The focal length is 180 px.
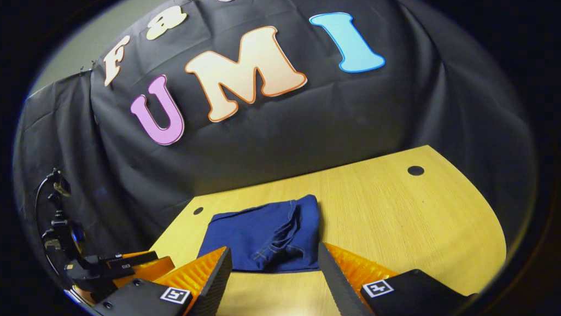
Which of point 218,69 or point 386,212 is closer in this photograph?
point 386,212

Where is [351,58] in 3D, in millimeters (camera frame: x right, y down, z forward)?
(248, -396, 490)

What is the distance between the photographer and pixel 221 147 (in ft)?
2.27

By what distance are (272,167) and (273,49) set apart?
20.57 inches

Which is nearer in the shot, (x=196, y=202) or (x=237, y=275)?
(x=237, y=275)

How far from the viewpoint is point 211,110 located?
0.63 meters

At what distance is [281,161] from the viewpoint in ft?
2.26

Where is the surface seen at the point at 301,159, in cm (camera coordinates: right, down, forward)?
(8.1, 0.4, 67.3)

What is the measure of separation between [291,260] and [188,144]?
651 millimetres

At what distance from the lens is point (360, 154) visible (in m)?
0.63

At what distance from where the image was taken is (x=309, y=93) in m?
0.57

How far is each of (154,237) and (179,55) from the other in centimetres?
133.4

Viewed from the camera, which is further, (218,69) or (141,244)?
(141,244)

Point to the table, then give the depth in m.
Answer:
(415, 223), 0.285 m

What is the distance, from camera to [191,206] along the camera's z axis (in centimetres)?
77.7

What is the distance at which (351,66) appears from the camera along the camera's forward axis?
502 millimetres

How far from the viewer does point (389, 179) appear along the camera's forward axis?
1.576ft

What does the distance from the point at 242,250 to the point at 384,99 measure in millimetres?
710

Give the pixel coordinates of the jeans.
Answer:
(265, 235)
